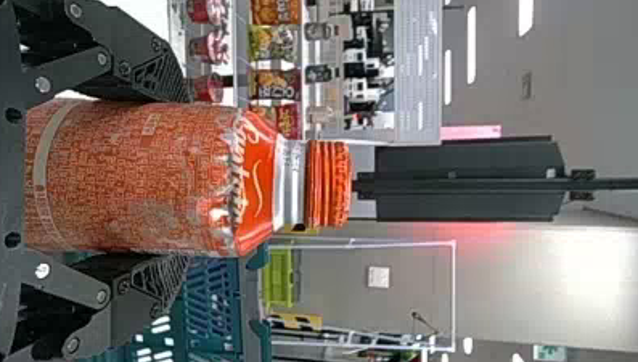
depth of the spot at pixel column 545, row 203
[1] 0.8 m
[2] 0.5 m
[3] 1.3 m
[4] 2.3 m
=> 3
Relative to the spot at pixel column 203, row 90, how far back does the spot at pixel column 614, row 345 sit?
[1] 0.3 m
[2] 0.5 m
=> 2
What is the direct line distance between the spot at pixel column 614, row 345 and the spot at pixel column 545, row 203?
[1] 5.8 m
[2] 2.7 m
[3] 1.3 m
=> 3
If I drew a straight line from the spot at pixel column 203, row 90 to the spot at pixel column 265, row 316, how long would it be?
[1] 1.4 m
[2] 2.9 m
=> 1
